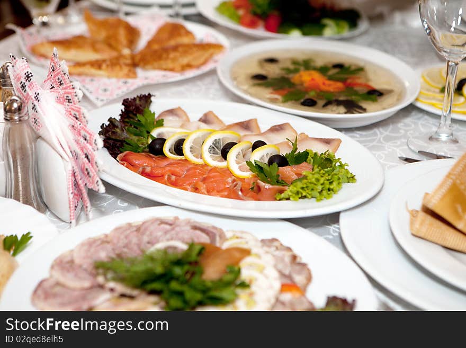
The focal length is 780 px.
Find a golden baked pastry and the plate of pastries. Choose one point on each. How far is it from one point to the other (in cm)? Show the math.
Golden baked pastry: pixel (178, 56), depth ≈ 124.0 cm
Plate of pastries: pixel (127, 51), depth ≈ 129.5 cm
Offset across the image ≈ 8.9 cm
Depth offset = 129.5 - 124.0 = 5.5 cm
Distance = sqrt(offset across the image^2 + depth offset^2) = sqrt(8.9^2 + 5.5^2) = 10.5 cm
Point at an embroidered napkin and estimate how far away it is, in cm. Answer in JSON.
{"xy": [143, 77], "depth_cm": 121.9}
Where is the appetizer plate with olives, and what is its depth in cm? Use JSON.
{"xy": [239, 206], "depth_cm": 84.7}
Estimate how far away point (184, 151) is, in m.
0.96
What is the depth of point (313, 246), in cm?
82.0
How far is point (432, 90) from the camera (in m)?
1.15
